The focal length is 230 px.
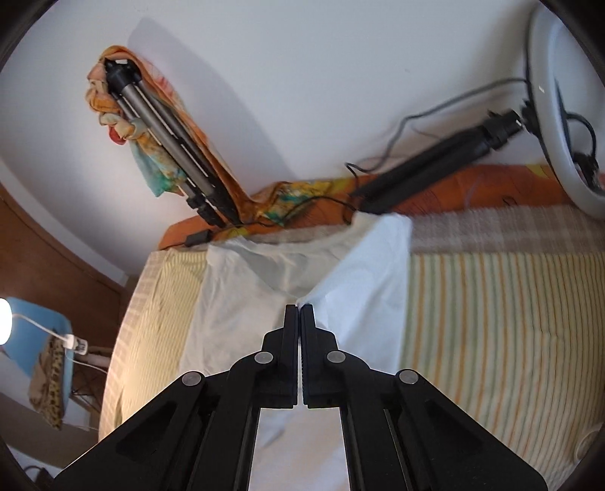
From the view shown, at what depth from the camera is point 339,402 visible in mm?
67

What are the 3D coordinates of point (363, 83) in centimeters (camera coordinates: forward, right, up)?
(17.9, 6.2, 16.0)

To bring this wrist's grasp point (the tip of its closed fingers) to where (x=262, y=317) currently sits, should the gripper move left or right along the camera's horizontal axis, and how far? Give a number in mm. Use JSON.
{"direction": "left", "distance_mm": 38}

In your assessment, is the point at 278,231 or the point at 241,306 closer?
the point at 241,306

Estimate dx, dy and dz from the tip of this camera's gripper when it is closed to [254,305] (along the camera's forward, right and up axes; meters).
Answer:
(0.102, -0.048, -0.023)

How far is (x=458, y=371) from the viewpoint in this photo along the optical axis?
124mm

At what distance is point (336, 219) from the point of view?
259 mm

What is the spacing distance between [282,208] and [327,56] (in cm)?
19.7

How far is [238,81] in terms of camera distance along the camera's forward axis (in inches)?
7.88

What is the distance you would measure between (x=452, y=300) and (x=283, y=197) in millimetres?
239

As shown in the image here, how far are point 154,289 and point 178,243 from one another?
0.11 metres

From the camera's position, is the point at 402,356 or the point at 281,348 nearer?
the point at 281,348

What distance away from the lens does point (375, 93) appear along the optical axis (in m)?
0.18

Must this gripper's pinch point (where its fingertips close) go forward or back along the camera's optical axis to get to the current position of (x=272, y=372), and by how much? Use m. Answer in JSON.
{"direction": "back", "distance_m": 0.055}

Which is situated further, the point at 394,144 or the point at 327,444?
the point at 394,144

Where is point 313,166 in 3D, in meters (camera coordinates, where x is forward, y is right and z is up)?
(0.291, 0.017, 0.106)

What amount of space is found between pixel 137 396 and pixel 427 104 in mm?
581

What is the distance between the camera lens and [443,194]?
0.663 feet

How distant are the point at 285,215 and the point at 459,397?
27.3 cm

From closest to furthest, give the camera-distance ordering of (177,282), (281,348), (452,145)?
(281,348), (452,145), (177,282)

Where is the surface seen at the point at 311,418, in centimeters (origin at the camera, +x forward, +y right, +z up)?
(15.2, 0.9, -13.8)

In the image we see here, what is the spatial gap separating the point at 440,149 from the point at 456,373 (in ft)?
0.61

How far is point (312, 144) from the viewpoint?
26.1cm

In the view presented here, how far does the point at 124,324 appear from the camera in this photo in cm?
38.5

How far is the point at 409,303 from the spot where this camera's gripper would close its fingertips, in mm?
98

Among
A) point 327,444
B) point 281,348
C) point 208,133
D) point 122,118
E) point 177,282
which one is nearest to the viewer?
point 281,348

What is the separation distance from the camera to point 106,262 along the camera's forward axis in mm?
1115
